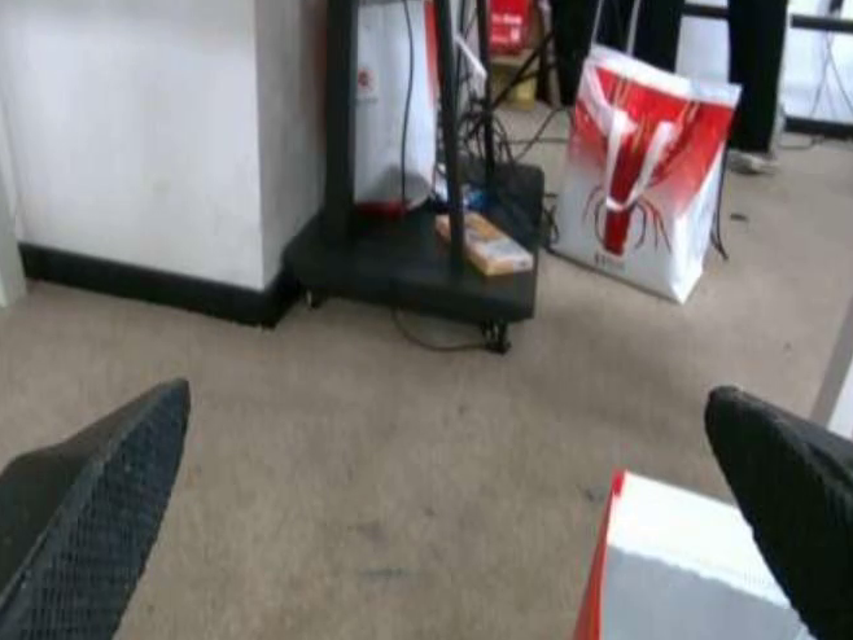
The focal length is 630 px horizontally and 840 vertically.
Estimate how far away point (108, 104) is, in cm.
94.7
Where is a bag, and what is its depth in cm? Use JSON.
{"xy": [642, 184], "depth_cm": 116.7}
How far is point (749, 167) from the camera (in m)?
2.045
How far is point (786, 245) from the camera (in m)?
1.526
